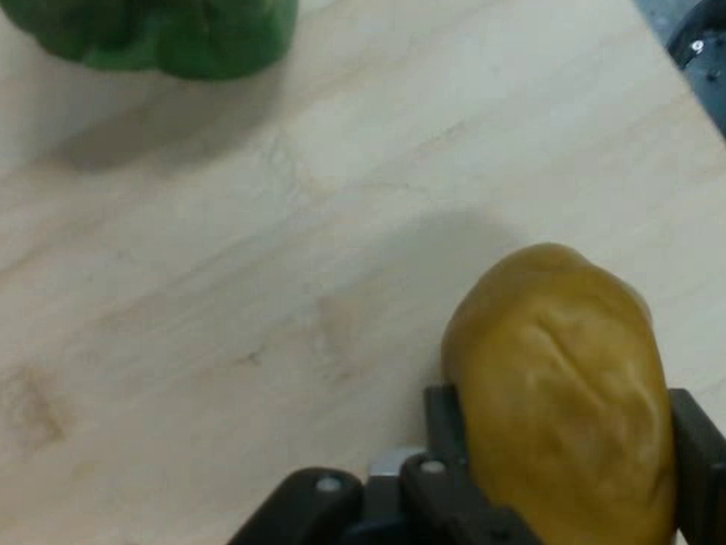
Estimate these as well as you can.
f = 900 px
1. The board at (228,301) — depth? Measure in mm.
252 millimetres.
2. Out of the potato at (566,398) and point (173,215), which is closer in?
The potato at (566,398).
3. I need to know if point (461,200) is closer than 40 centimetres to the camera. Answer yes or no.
Yes.
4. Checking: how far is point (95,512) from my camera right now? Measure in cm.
24.4 centimetres.
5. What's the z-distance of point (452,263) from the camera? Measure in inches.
10.0 inches.
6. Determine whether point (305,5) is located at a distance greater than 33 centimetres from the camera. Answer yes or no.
No.
